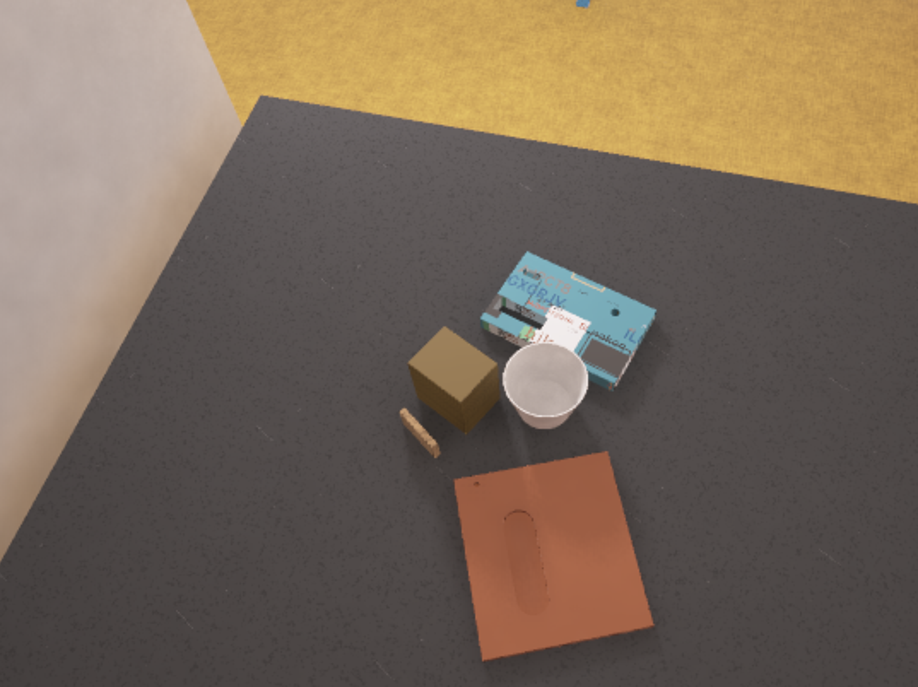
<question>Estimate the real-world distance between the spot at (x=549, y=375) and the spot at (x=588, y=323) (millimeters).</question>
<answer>71</answer>
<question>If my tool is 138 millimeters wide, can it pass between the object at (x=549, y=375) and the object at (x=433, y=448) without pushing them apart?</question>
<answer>No</answer>
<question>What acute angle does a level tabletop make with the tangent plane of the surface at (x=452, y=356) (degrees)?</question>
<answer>0</answer>
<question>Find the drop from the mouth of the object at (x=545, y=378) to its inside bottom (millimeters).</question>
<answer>53</answer>
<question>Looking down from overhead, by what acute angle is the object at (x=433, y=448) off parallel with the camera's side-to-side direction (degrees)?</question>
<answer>50</answer>
